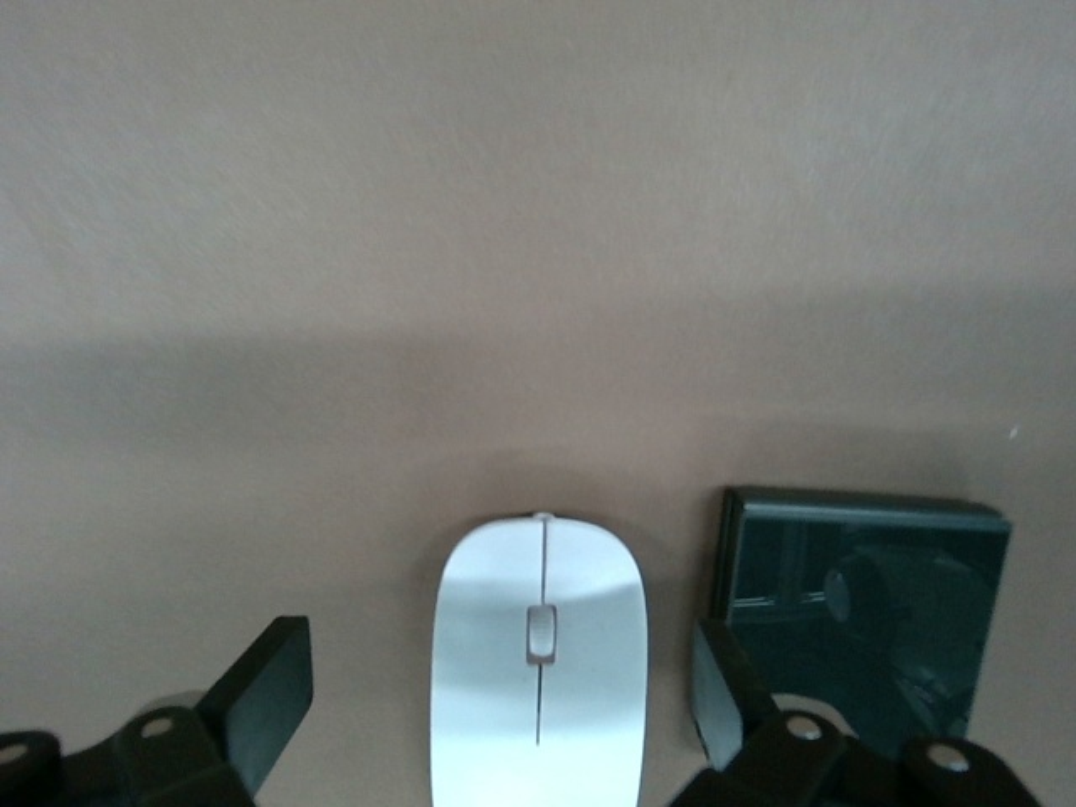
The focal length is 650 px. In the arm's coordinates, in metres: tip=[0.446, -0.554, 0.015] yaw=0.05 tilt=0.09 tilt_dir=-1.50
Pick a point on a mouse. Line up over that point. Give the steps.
Mouse: at (540, 617)
Where the gripper would land: (502, 655)
Error right in the image ≈ 0.009 m
Error up in the image ≈ 0.009 m
Image right, in the arm's axes = (cos(yaw), sin(yaw)) = (cos(0.05), sin(0.05)) = (0.999, 0.050)
Image up, in the arm's axes = (-sin(yaw), cos(yaw)) = (-0.050, 0.999)
Move = error right * image right + error up * image up = 0.009 * (0.999, 0.050) + 0.009 * (-0.050, 0.999) = (0.009, 0.009) m
Target = tip + move = (0.446, -0.554) + (0.009, 0.009) = (0.455, -0.545) m
Distance to move = sqrt(0.009^2 + 0.009^2) = 0.013 m
Lined up before moving (within 0.02 m)? 0.013 < 0.02, so yes
